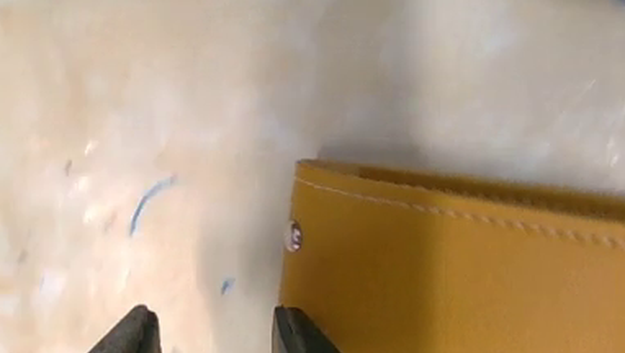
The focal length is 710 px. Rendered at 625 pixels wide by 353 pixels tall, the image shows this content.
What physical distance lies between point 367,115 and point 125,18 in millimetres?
61

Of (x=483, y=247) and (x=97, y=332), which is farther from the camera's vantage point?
(x=97, y=332)

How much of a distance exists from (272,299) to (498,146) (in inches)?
2.42

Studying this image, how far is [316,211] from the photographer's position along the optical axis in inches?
5.82

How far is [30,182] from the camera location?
0.176 metres

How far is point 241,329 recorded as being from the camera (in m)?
0.170

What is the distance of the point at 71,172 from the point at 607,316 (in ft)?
0.406

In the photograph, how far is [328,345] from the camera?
0.117 metres

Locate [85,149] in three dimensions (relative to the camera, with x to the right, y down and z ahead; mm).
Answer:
(-56, -7, 171)

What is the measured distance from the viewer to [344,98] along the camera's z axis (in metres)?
0.157

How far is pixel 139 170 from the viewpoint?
0.555ft

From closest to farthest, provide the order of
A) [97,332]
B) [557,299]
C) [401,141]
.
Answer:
[557,299]
[401,141]
[97,332]

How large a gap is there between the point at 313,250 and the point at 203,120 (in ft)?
0.135

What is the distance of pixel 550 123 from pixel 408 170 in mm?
30

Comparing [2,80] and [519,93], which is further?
[2,80]

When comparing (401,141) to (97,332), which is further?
(97,332)

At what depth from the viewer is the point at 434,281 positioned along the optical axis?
0.140m

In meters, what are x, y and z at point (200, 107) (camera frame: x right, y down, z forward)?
(-0.026, -0.016, 0.164)

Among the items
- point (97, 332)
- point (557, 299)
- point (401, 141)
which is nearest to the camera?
point (557, 299)

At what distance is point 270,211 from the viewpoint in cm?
16.4

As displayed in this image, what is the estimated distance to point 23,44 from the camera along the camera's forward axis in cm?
17.0

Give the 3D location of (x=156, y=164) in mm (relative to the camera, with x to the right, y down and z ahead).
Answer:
(-38, -3, 168)

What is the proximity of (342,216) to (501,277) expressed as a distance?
33mm
